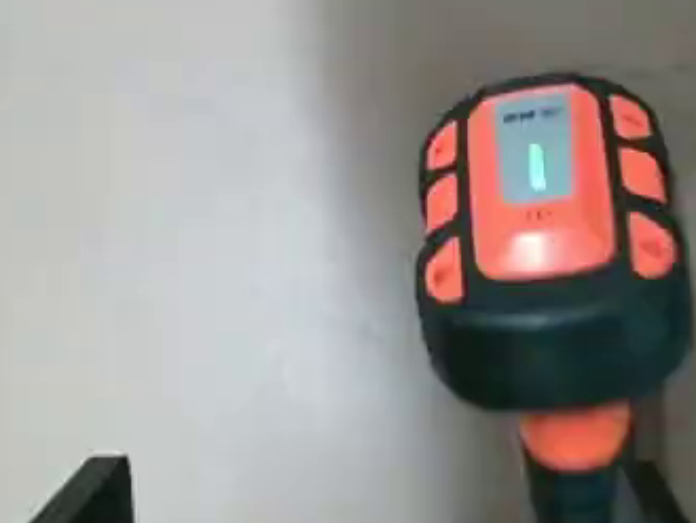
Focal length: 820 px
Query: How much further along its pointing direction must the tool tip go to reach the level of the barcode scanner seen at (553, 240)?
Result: The barcode scanner seen at (553, 240): 4.2 centimetres.
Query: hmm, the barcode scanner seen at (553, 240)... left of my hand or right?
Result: Going by the photo, right.
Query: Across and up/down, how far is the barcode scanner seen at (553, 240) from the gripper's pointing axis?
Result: It's 3.8 centimetres right and 3.8 centimetres up in the gripper's frame.
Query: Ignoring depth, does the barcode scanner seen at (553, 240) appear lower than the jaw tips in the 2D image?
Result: No.
